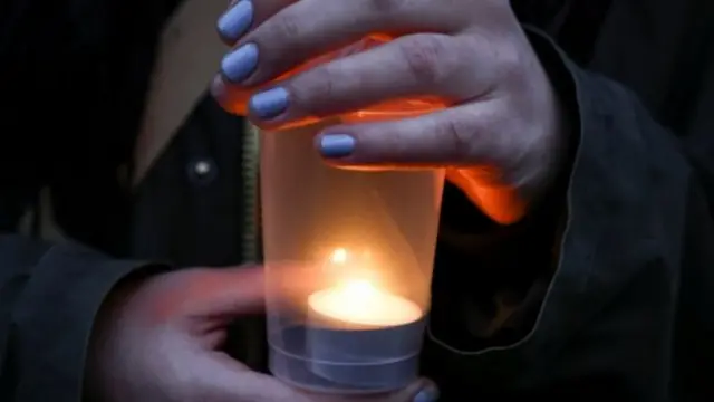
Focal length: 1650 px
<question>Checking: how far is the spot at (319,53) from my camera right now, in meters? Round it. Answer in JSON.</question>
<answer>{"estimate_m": 0.49}</answer>
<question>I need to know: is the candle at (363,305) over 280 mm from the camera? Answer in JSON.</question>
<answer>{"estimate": true}</answer>
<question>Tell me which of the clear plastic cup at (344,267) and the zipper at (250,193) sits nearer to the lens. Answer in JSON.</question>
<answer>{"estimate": "clear plastic cup"}</answer>
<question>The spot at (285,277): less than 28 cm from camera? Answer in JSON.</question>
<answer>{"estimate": false}</answer>
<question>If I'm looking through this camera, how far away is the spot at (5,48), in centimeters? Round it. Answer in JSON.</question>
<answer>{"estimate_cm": 69}</answer>
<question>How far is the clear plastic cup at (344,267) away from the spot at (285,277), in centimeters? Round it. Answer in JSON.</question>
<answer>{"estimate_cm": 2}</answer>
